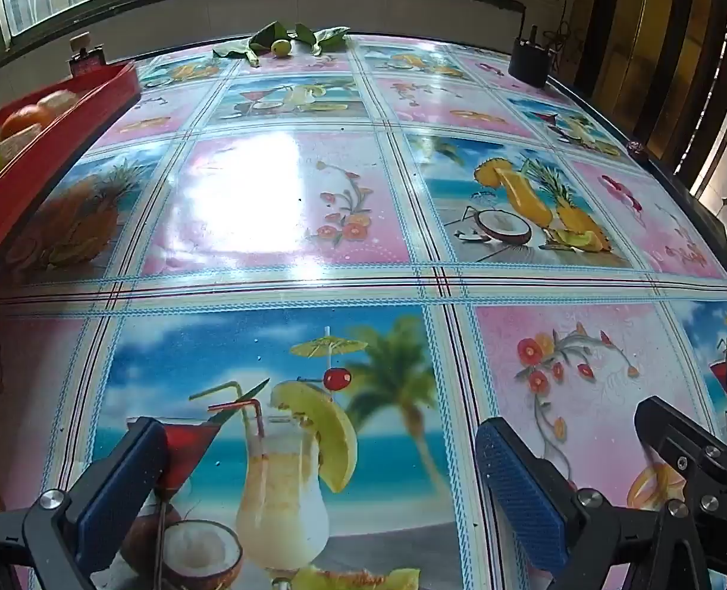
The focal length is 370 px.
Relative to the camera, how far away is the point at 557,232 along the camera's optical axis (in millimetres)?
193

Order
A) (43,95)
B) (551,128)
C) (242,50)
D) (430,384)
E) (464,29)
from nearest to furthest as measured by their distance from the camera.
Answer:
(430,384), (43,95), (551,128), (242,50), (464,29)

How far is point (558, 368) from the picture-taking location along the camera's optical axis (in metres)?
0.135

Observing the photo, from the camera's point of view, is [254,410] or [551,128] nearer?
[254,410]

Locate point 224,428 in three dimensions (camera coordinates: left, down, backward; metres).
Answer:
(0.045, 0.044, -0.108)

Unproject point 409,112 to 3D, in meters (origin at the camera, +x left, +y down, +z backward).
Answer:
(-0.041, -0.151, -0.276)

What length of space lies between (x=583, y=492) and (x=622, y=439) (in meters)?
0.078

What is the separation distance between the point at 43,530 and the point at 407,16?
1419 millimetres

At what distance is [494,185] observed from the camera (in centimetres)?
21.6

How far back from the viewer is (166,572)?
0.241 ft

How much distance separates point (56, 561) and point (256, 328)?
4.20 inches

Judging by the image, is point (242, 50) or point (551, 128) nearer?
point (551, 128)

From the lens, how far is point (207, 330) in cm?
13.1

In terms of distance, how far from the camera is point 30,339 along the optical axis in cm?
11.6

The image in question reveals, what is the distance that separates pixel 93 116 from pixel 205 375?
15.6 cm

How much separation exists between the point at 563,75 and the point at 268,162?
1536 millimetres

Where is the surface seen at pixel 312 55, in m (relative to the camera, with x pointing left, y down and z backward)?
(0.055, -0.304, -0.390)

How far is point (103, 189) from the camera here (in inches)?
7.42

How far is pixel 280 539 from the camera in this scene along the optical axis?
88mm

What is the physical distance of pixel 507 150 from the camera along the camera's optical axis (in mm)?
253

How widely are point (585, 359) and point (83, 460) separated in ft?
0.669

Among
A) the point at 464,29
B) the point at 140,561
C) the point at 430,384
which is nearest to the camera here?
the point at 140,561
